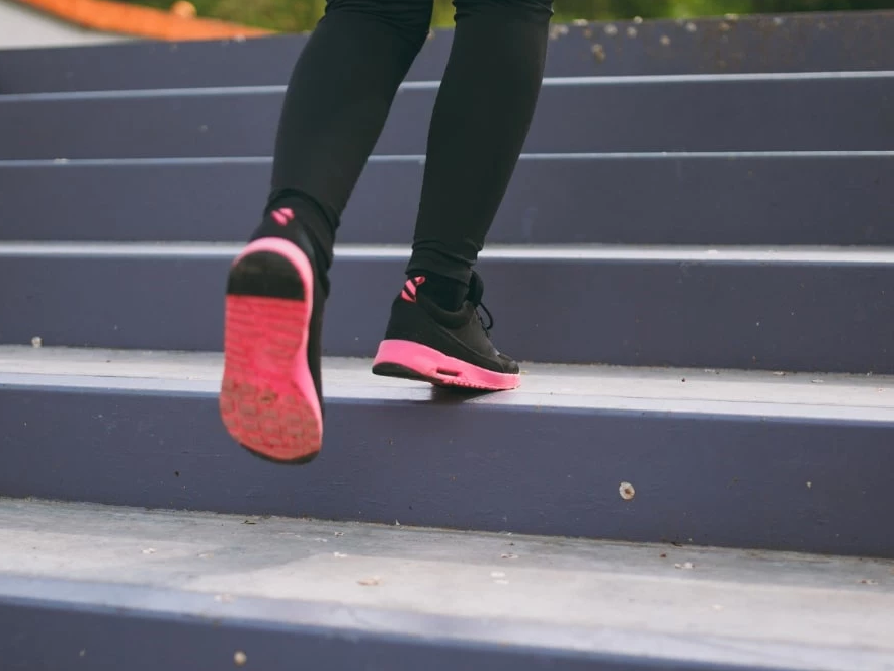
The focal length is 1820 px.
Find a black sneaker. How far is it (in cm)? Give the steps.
Location: (275, 349)
Opposite edges: (275, 212), (275, 461)
Span in pixels = 461 - 212 = 249 px
Real span ≈ 26.0 cm
Depth = focal length · real span / span in pixels = 1820 · 26.0 / 249 = 190.0 cm
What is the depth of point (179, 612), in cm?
188.2
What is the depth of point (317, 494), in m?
2.226
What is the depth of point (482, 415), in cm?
216.7
